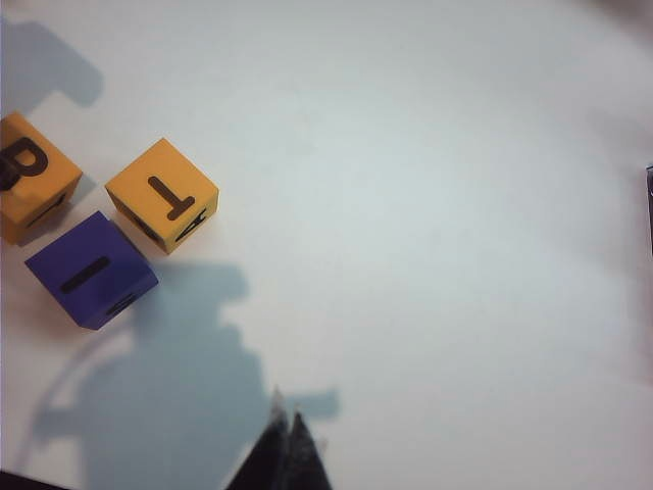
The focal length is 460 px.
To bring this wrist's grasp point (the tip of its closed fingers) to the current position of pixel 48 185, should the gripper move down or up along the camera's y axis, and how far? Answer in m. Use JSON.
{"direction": "up", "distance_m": 0.072}

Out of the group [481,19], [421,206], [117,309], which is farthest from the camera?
[481,19]

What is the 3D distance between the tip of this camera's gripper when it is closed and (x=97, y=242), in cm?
23.6

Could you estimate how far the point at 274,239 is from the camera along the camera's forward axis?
369 mm

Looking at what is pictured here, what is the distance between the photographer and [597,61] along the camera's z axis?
51.4cm

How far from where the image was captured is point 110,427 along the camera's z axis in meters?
0.309

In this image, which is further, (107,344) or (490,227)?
(490,227)

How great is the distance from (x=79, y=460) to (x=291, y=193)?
237 millimetres

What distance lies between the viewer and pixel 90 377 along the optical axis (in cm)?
31.2

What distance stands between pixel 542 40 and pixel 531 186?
171 millimetres

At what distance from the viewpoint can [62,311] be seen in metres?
0.316

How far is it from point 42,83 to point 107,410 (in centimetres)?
24.3

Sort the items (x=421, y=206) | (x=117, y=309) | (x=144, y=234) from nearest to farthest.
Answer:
(x=117, y=309), (x=144, y=234), (x=421, y=206)

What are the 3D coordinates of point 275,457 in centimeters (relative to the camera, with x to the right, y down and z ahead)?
(-1.0, 3.8, 8.2)

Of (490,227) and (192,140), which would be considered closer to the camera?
(192,140)

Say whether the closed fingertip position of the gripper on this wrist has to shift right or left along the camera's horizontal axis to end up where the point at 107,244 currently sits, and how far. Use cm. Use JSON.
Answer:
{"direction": "left", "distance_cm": 13.0}

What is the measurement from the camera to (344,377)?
0.359 metres

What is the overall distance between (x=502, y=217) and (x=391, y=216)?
0.367 ft

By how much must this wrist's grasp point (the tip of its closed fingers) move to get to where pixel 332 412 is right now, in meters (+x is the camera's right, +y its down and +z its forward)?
(0.009, 0.091, 0.255)

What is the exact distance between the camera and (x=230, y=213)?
0.363m

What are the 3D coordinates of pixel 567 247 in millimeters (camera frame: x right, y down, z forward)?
(225, 4, 446)

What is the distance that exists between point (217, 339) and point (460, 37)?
371mm

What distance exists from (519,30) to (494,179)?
0.582 feet

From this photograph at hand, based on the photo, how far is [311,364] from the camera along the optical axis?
355 millimetres

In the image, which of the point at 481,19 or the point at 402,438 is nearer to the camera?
the point at 402,438

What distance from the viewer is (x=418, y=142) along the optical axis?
0.427m

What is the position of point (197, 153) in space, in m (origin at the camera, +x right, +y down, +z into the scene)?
(-0.107, -0.071, 0.367)
